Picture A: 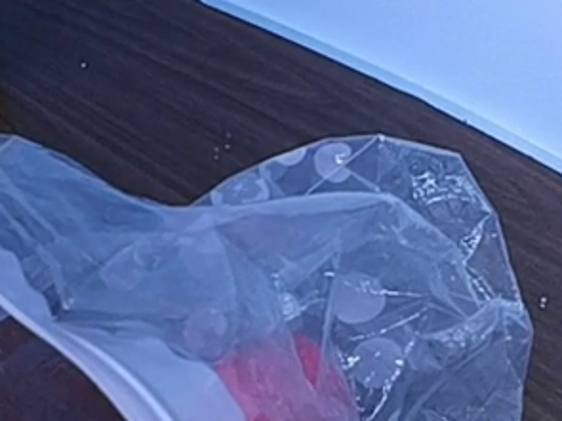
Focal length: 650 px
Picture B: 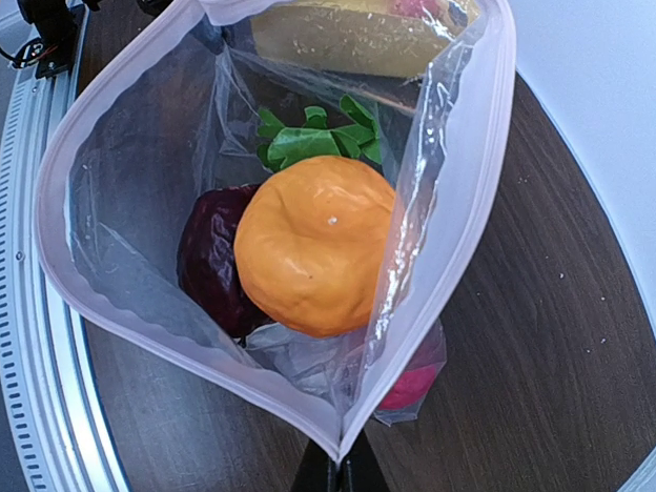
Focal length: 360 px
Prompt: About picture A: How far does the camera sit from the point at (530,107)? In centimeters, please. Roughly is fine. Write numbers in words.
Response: fifty centimetres

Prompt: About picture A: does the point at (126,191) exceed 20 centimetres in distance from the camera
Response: yes

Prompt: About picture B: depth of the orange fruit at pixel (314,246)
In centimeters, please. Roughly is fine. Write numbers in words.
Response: thirteen centimetres

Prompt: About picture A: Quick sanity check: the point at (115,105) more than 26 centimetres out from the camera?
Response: yes

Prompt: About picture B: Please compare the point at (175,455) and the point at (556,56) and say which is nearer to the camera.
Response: the point at (175,455)

